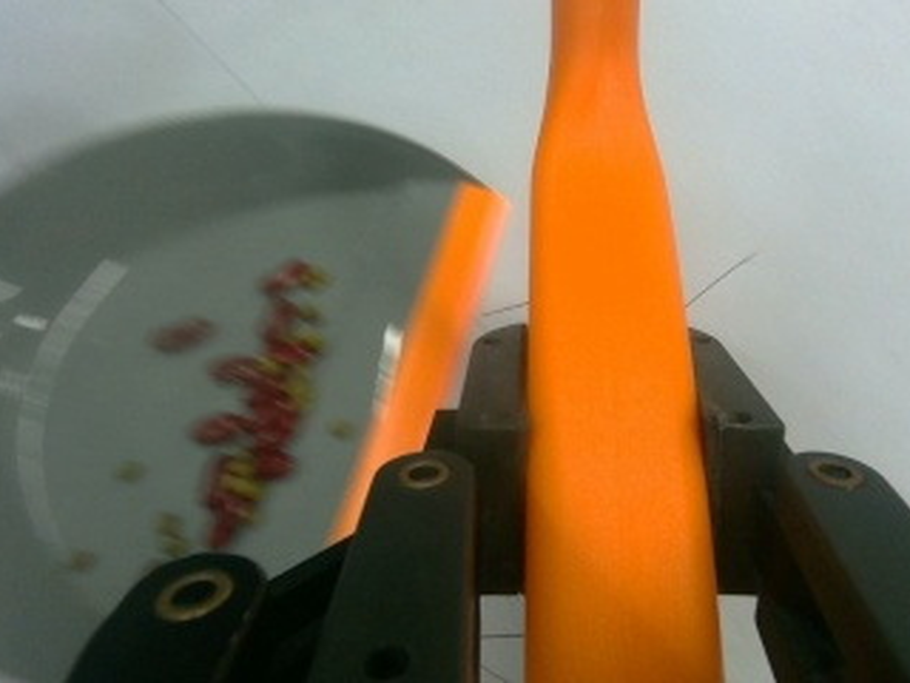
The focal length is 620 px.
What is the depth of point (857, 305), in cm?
20.0
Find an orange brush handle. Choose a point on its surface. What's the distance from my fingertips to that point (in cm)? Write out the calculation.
Where the fingertips would meet: at (585, 377), depth ≈ 11.2 cm
Orange brush handle: at (618, 550), depth ≈ 7.3 cm
Ahead = object depth - fingertip depth = 7.3 - 11.2 = -3.9 cm
Right of the fingertips ≈ 0.1 cm
Down from the fingertips ≈ 1.8 cm
Straight-line distance = sqrt(ahead^2 + right^2 + down^2) = sqrt((-3.9)^2 + 0.1^2 + 1.8^2) = 4.3 cm
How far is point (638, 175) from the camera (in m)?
0.103
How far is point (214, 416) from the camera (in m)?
0.186
